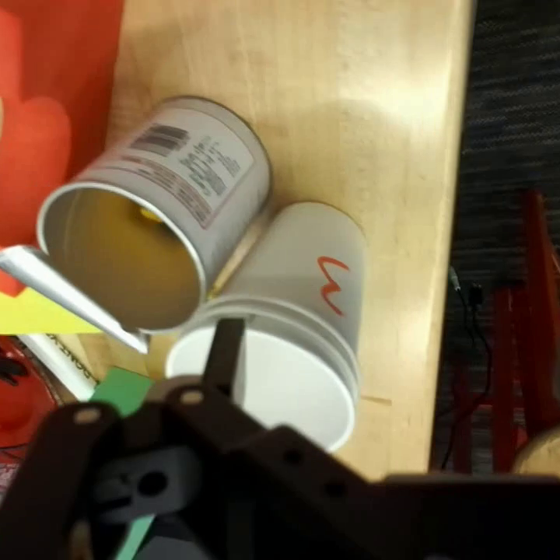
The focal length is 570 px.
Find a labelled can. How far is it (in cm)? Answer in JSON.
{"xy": [141, 224], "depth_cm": 28.8}
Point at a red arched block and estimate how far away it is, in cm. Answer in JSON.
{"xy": [34, 47], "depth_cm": 20.5}
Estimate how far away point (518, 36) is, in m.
1.150
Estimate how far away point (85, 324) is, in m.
0.352
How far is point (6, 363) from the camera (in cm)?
43.2
